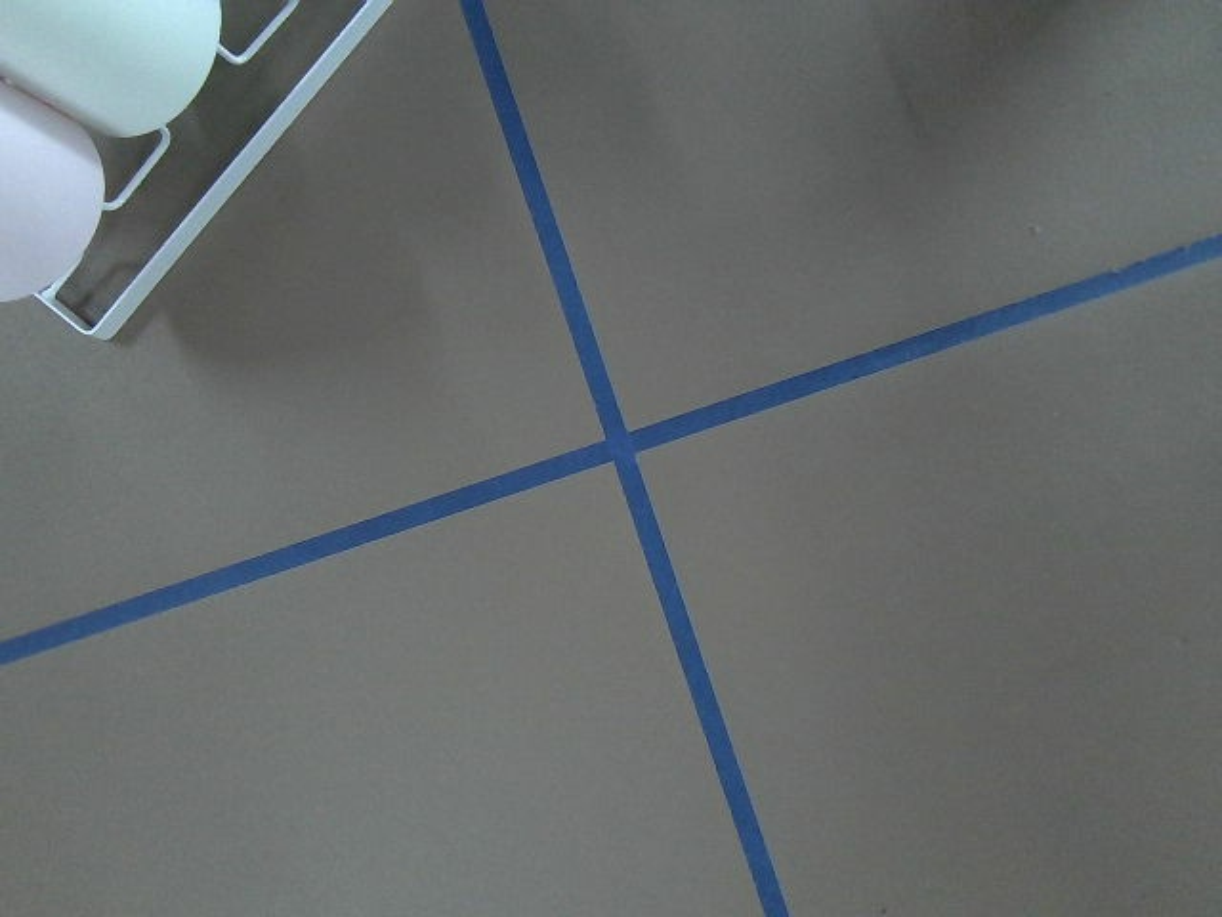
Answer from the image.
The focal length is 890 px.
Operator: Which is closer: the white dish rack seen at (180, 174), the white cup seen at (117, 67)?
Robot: Looks like the white cup.
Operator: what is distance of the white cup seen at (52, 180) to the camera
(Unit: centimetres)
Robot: 29.8 cm, roughly.
